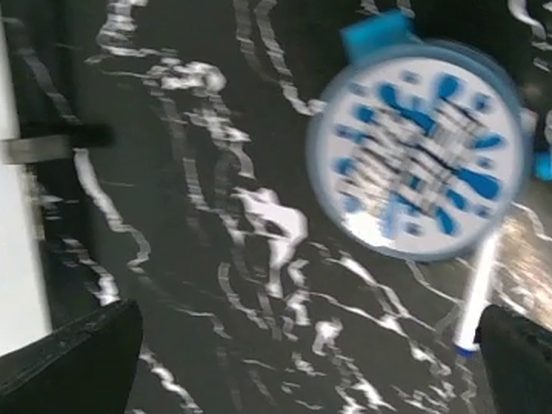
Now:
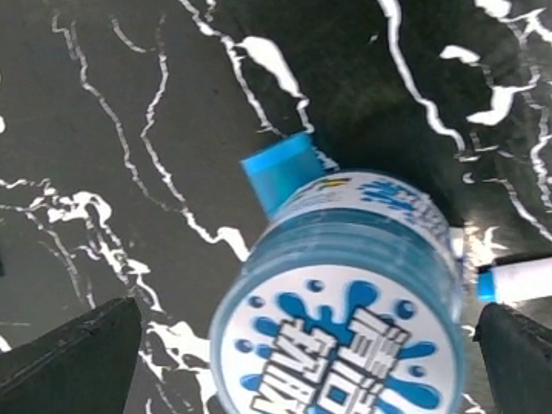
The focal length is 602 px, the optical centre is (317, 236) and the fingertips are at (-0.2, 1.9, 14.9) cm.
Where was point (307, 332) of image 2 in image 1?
[396, 120]
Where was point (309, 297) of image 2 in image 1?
[403, 88]
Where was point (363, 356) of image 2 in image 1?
[442, 146]
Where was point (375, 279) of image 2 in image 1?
[461, 73]
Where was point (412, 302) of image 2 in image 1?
[490, 97]
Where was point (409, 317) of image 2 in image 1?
[485, 111]
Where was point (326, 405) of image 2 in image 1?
[403, 192]
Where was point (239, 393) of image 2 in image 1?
[330, 176]
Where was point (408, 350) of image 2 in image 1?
[480, 142]
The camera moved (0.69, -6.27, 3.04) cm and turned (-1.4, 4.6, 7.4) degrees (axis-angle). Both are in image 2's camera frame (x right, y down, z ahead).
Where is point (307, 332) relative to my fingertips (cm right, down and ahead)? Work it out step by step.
Match in image 1: (396, 120)
Lens distortion: small
With the camera's turn undone = (396, 120) rotated by (1.4, -4.6, -7.4) degrees = (331, 99)
Parallax in y = 99 - 332 = -233 px
Pixels from centre = 99 - 236 = -137 px
Depth = (focal length * move down - pixels from centre * move ahead) / parallax = (602 * (-6.27) - (-137) * 3.04) / (-233) = (-3774.54 - (-416.48)) / (-233) = -3358.06 / (-233) = 14.4 cm
Right of the camera = (x - centre x) * depth / focal length = (307 - 317) * 14.4 / 602 = -0.2 cm
Down from the camera = (y - centre y) * depth / focal length = (332 - 236) * 14.4 / 602 = 2.3 cm
From the fingertips = (right, down, depth) - fingertips = (-0.2, 2.3, 14.4) - (-0.2, 1.9, 14.9) = (0.0, 0.4, -0.5) cm
If I closed now, would that point be between the fingertips? yes
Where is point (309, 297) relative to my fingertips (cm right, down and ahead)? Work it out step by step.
Match in image 1: (403, 88)
Lens distortion: small
With the camera's turn undone = (403, 88) rotated by (1.4, -4.6, -7.4) degrees = (334, 67)
Parallax in y = 67 - 297 = -230 px
Pixels from centre = 67 - 236 = -169 px
Depth = (focal length * move down - pixels from centre * move ahead) / parallax = (602 * (-6.27) - (-169) * 3.04) / (-230) = (-3774.54 - (-513.76)) / (-230) = -3260.78 / (-230) = 14.2 cm
Right of the camera = (x - centre x) * depth / focal length = (309 - 317) * 14.2 / 602 = -0.2 cm
Down from the camera = (y - centre y) * depth / focal length = (297 - 236) * 14.2 / 602 = 1.4 cm
From the fingertips = (right, down, depth) - fingertips = (-0.2, 1.4, 14.2) - (-0.2, 1.9, 14.9) = (0.0, -0.5, -0.7) cm
If I closed now, would that point be between the fingertips? yes
